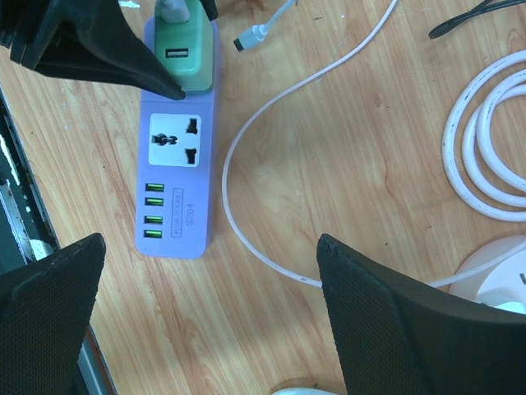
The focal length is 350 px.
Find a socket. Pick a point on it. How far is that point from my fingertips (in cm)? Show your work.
Where the fingertips would meet: pixel (209, 242), depth ≈ 14.9 cm
Socket: pixel (177, 140), depth ≈ 22.2 cm
Ahead = object depth - fingertip depth = 22.2 - 14.9 = 7.3 cm
Right of the fingertips ≈ -2.3 cm
Down from the fingertips ≈ -5.4 cm
Total distance = √(ahead² + right² + down²) = √(7.3² + (-2.3)² + (-5.4)²) = 9.4 cm
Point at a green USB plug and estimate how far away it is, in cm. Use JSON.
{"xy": [184, 39], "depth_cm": 18.2}
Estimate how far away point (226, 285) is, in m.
0.27
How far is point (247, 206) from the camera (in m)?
0.26
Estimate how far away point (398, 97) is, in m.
0.25
